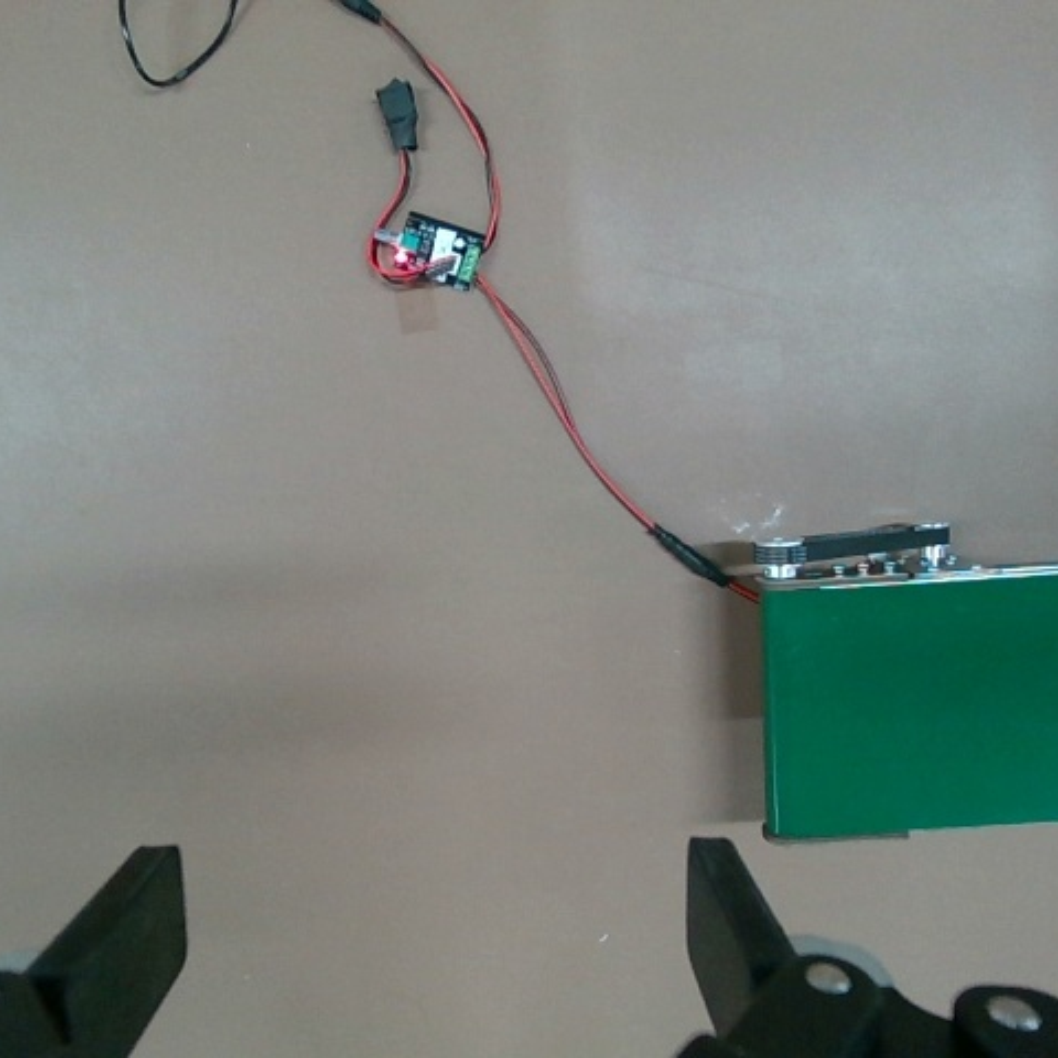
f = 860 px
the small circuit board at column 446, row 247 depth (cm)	51.2
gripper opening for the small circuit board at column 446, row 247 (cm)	3.3
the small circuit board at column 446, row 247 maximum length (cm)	4.9
